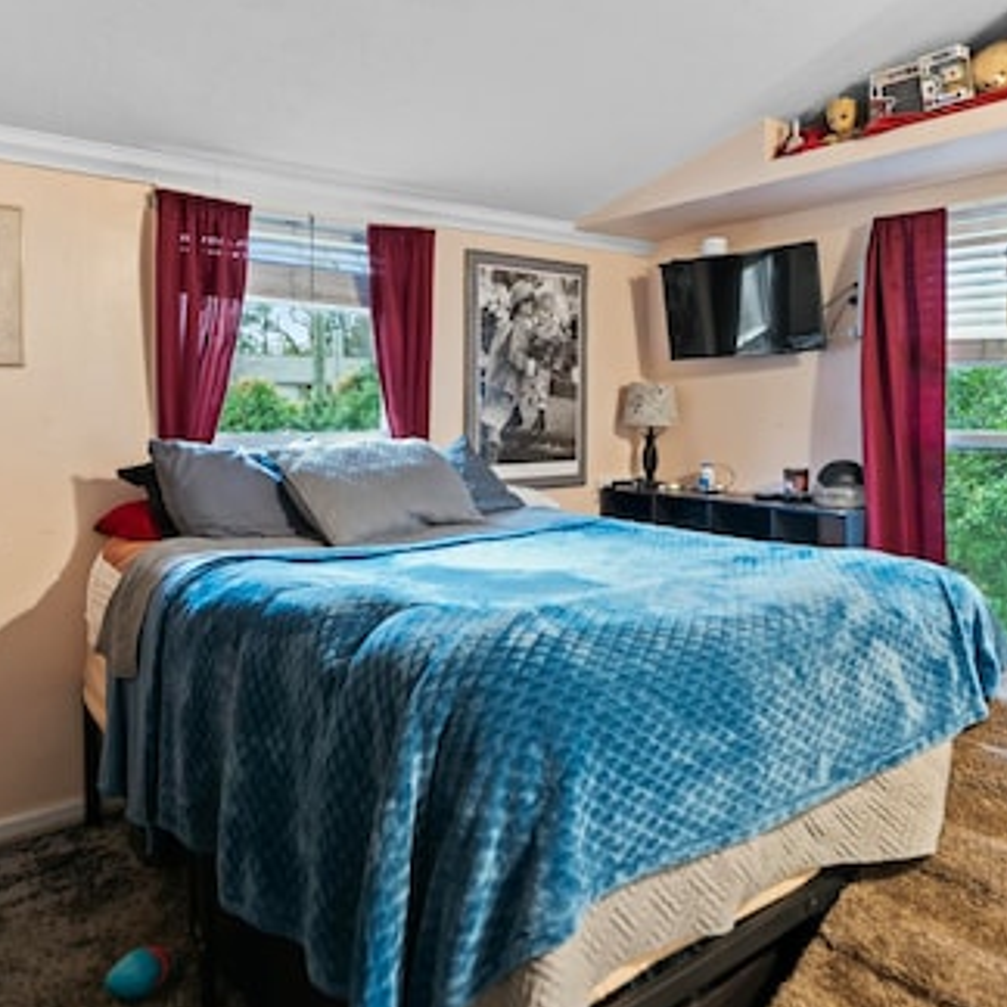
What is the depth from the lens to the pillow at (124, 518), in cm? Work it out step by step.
Edge pixels: (94, 527), (160, 527)
True size parallel to the image plane ≈ 20.5 cm
Apparent size = 160 - 94 = 66 px
Focal length ≈ 880 px
Distance = focal length × true size / apparent size = 880 × 20.5 / 66 = 273.3 cm
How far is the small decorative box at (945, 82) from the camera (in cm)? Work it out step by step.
Edge pixels: (945, 47), (945, 109)
True size parallel to the image plane ≈ 21.0 cm
Apparent size = 109 - 47 = 62 px
Distance = focal length × true size / apparent size = 880 × 21.0 / 62 = 298.1 cm
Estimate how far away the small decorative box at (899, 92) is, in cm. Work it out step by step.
Edge pixels: (896, 66), (895, 121)
True size parallel to the image plane ≈ 19.3 cm
Apparent size = √((896 - 895)² + (121 - 66)²) = 55 px
Distance = focal length × true size / apparent size = 880 × 19.3 / 55 = 308.8 cm
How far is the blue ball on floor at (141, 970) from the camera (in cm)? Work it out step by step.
Edge pixels: (104, 975), (169, 975)
True size parallel to the image plane ≈ 14.4 cm
Apparent size = 169 - 104 = 65 px
Distance = focal length × true size / apparent size = 880 × 14.4 / 65 = 195.0 cm
